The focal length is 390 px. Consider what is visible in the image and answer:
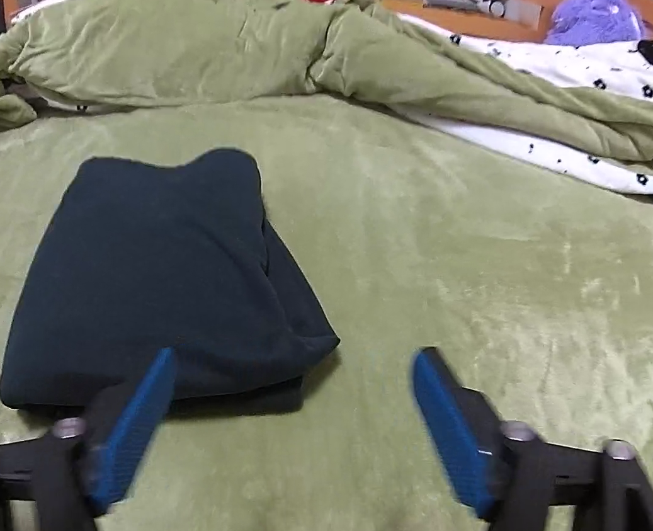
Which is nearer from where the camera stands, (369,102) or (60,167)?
(60,167)

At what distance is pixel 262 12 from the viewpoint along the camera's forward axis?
2.282ft

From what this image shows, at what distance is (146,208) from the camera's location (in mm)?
367

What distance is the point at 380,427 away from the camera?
27.8 cm

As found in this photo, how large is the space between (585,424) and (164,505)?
353 mm

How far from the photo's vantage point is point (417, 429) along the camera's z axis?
0.277 meters

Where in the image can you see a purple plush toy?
(594, 17)

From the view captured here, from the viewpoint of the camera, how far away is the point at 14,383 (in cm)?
22.2

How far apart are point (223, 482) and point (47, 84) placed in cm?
81.2

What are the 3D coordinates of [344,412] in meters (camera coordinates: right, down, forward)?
(0.015, 0.113, 0.286)

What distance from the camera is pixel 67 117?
0.656 meters

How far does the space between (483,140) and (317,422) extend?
512mm

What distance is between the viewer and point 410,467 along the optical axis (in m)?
0.256

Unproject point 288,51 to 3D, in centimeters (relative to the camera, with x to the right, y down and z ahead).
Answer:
(-6.5, -39.7, 64.3)

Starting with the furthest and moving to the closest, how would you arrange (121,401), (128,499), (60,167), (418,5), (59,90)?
(418,5), (59,90), (60,167), (128,499), (121,401)

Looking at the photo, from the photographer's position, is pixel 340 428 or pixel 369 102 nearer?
pixel 340 428

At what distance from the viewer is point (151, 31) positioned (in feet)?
2.078

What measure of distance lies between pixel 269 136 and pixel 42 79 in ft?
1.749
